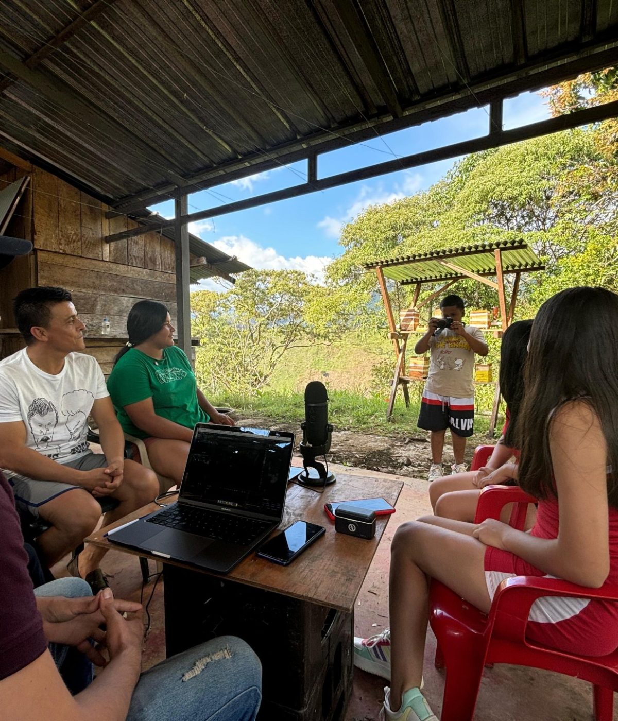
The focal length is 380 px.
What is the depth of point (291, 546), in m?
1.089
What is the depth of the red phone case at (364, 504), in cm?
127.3
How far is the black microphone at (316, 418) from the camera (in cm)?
152.7
